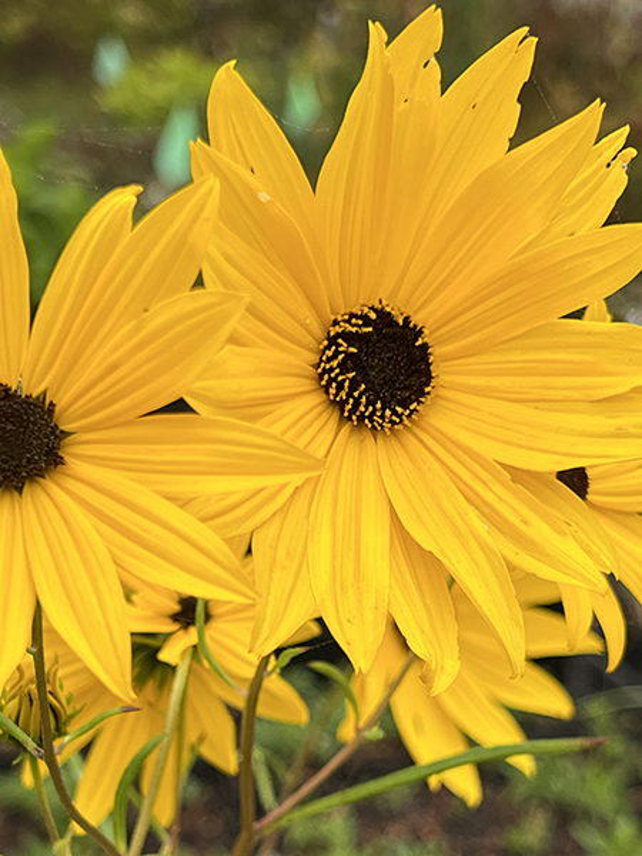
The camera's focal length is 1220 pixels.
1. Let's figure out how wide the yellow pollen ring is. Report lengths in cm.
Around 1.5 cm.
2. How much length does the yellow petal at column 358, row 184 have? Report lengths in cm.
Around 3.4 cm.
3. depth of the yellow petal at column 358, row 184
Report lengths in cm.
Around 14.4 cm.
